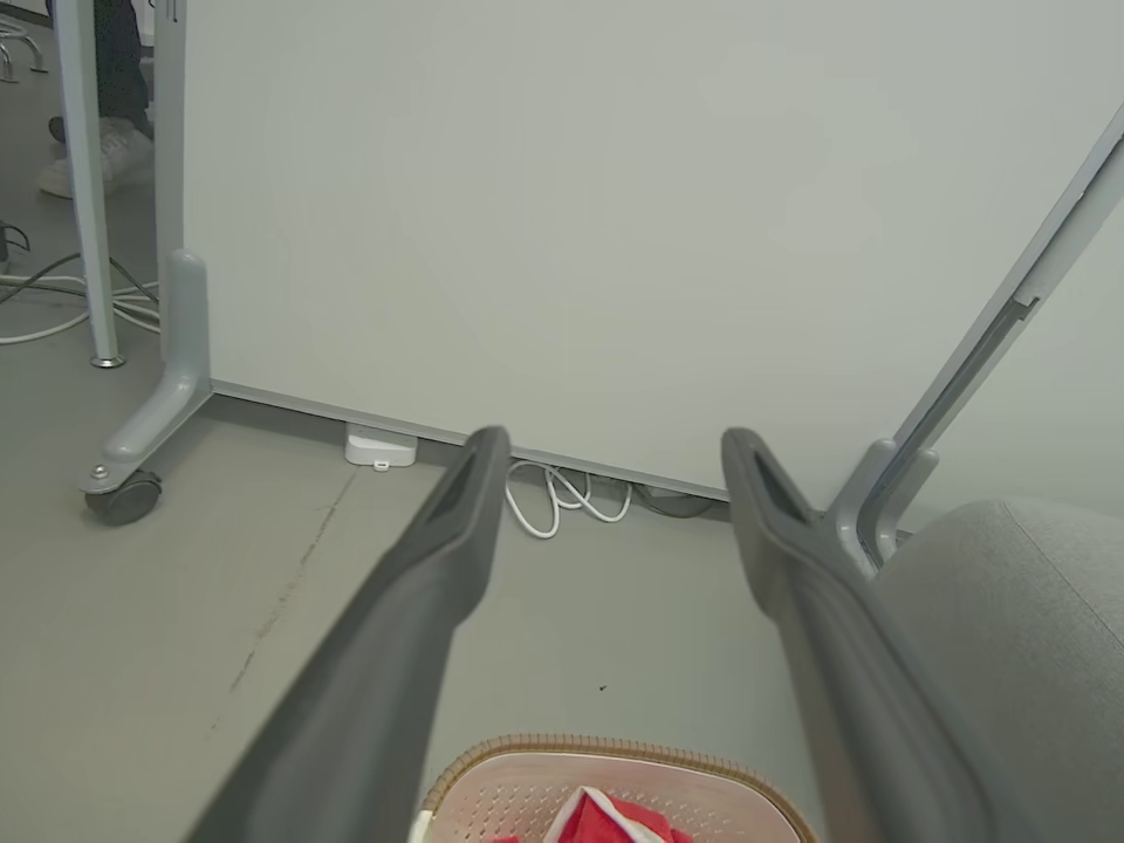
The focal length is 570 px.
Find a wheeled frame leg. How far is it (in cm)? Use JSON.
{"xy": [118, 487], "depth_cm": 57.1}
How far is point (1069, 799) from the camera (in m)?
0.407
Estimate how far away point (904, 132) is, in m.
0.624
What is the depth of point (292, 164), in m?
0.588
